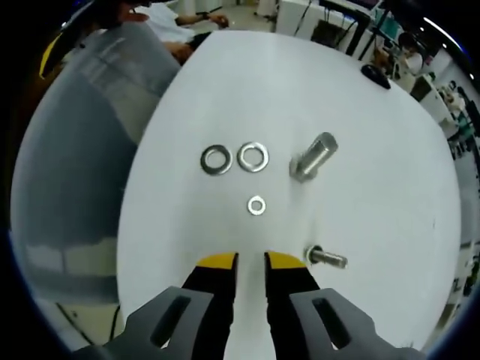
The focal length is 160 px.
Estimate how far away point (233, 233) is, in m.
0.151
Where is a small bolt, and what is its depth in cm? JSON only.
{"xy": [327, 257], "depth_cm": 10.7}
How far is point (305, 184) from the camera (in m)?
0.166
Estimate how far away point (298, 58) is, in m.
0.241
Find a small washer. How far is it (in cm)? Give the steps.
Location: (256, 204)
Edges: (249, 199), (263, 212)
Span in pixels = sqrt((263 - 249)^2 + (212 - 199)^2) = 19 px
True span: about 1.9 cm
Distance = focal length * true span / span in pixels = 160 * 1.9 / 19 = 16.0 cm
